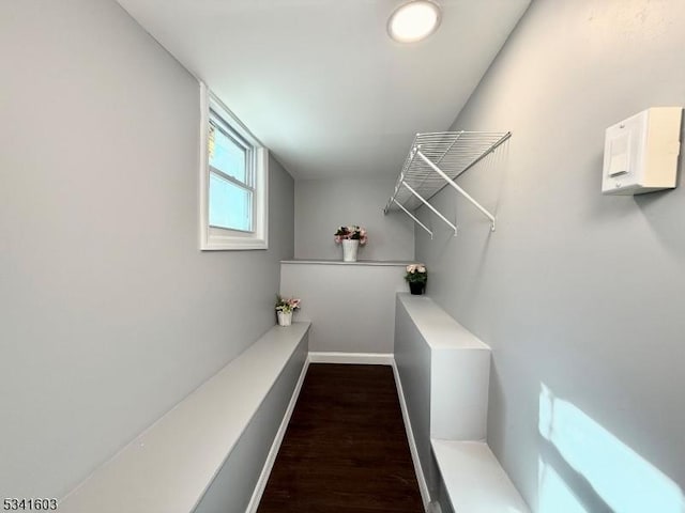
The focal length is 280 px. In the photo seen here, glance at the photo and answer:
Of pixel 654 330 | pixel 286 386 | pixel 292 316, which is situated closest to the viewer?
pixel 654 330

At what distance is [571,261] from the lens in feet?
2.55

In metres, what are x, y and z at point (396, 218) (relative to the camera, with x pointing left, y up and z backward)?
(-0.72, 0.51, -3.71)

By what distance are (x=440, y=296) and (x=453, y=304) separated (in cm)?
39

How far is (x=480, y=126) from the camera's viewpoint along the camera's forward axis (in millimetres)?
1439

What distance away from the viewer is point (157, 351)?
125 cm

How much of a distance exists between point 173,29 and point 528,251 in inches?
65.3

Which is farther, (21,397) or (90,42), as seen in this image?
(90,42)

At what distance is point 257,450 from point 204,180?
1491 mm

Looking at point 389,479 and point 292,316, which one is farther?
point 292,316

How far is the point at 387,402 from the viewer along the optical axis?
242 centimetres

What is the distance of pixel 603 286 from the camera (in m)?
0.66

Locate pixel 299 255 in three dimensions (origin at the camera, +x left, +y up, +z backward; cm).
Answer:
(59, 1, -380)

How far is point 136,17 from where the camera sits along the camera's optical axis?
43.4 inches

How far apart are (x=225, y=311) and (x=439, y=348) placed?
1347mm

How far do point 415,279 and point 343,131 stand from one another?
1.61 m

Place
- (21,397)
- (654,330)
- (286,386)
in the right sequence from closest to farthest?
1. (654,330)
2. (21,397)
3. (286,386)

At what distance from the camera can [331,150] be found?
8.55 feet

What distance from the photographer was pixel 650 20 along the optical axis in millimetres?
570

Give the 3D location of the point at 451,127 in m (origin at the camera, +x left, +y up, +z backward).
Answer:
(-0.78, 0.93, -2.00)

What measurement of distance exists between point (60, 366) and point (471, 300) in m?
1.72

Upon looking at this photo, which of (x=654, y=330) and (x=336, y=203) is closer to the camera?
(x=654, y=330)

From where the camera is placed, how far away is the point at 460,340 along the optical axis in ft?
4.63
